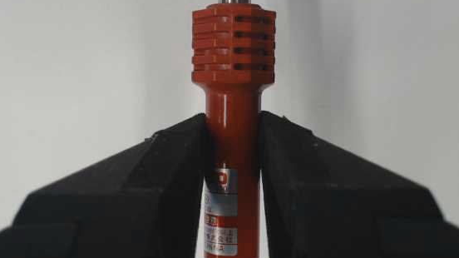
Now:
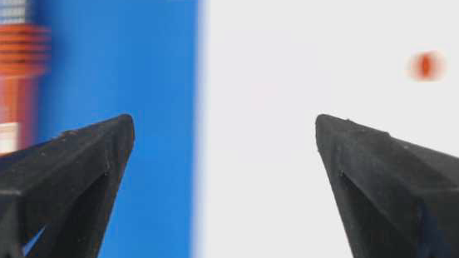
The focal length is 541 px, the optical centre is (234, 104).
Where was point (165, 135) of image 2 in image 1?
out of view
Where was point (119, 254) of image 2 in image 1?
out of view
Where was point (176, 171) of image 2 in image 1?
out of view
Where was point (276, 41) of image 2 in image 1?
out of view
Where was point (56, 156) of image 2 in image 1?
on the gripper
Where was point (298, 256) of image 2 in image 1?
out of view
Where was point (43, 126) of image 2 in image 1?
out of view
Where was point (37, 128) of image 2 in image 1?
out of view
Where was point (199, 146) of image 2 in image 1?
out of view
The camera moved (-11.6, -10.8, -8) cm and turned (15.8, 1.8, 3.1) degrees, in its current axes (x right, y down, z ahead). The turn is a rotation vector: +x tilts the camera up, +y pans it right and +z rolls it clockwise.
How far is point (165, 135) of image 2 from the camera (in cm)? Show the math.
Match in image 1: out of view, so can't triangulate
Estimated depth ~ 28.7 cm
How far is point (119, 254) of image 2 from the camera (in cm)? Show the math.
Match in image 1: out of view, so can't triangulate
Estimated depth ~ 28.1 cm
